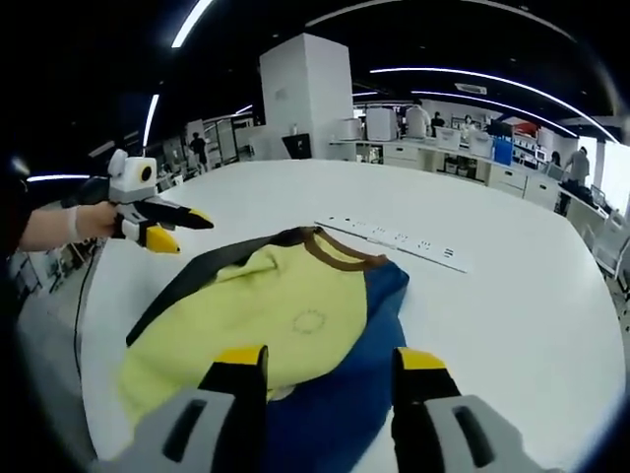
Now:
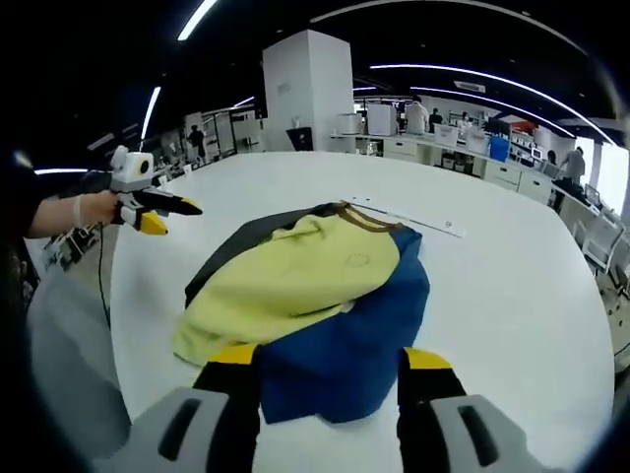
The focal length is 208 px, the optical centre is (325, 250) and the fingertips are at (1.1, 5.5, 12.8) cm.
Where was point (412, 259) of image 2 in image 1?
[390, 319]
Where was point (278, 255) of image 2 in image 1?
[221, 303]
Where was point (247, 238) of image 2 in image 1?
[195, 278]
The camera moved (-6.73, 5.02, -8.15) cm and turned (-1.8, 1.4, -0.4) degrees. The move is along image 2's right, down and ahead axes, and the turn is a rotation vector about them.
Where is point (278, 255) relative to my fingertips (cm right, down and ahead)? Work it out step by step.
Match in image 1: (221, 303)
Lens distortion: too large to triangulate
Depth ≈ 30.9 cm
Right of the camera ≈ -7.3 cm
Down from the camera ≈ 0.8 cm
From the fingertips = (right, down, depth) − fingertips = (-7.3, 0.8, 30.9) − (1.1, 5.5, 12.8) = (-8.4, -4.7, 18.1) cm
Is that point where the fingertips would close? no
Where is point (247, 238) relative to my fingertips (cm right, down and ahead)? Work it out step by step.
Match in image 1: (195, 278)
Lens distortion: too large to triangulate
Depth ≈ 33.5 cm
Right of the camera ≈ -13.3 cm
Down from the camera ≈ -2.0 cm
From the fingertips = (right, down, depth) − fingertips = (-13.3, -2.0, 33.5) − (1.1, 5.5, 12.8) = (-14.4, -7.5, 20.7) cm
Is that point where the fingertips would close? no
